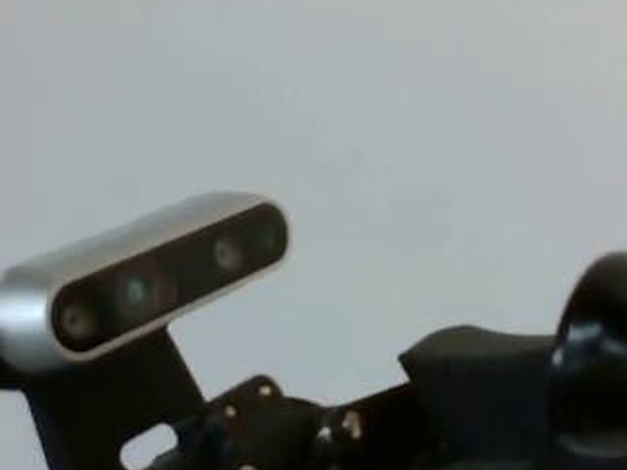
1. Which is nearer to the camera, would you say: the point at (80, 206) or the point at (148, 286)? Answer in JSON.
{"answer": "point at (148, 286)"}
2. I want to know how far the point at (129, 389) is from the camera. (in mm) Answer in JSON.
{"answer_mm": 270}
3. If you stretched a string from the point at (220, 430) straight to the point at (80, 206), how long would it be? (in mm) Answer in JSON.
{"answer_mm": 558}
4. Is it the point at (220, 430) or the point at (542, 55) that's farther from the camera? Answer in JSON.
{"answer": "point at (542, 55)"}
